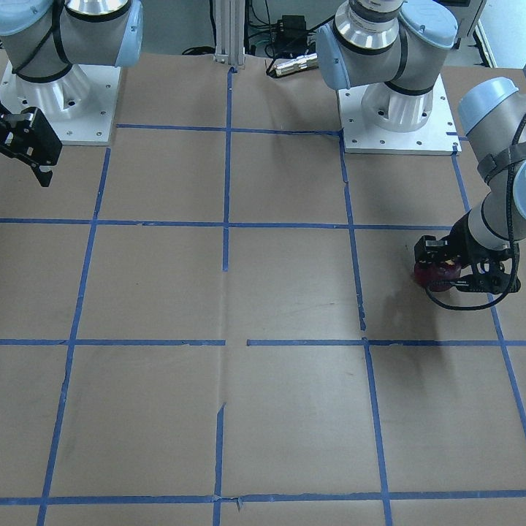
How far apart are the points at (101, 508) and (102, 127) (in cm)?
73.3
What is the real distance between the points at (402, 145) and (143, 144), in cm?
54.6
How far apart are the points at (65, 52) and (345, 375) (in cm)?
76.3
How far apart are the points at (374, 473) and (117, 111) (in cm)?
87.3
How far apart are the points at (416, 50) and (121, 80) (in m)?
0.639
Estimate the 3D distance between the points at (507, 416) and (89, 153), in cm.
91.2
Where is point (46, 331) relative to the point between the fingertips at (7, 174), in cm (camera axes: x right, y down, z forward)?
-6.7, 21.3, 26.0
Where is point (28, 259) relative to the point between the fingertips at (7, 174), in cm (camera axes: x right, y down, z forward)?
-12.6, 9.3, 32.4
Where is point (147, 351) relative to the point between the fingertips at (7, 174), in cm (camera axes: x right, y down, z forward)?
10.5, 24.6, 24.8
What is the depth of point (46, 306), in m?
0.870
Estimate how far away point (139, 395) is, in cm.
80.3
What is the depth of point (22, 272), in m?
0.902
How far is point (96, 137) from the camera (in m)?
1.053
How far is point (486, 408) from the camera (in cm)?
82.2
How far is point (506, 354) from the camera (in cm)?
86.5
